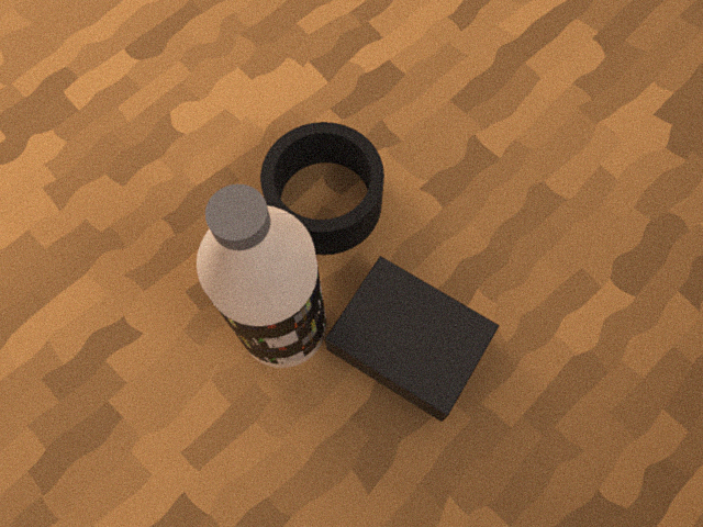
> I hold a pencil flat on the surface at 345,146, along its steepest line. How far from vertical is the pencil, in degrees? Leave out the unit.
0
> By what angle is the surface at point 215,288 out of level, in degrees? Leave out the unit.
63
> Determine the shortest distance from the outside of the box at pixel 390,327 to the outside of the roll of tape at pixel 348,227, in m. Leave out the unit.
0.03
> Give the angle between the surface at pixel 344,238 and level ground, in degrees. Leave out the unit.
90
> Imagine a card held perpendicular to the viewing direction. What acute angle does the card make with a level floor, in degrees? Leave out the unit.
20
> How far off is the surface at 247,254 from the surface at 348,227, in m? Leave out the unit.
0.17
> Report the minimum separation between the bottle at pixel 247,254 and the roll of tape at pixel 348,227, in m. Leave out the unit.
0.03
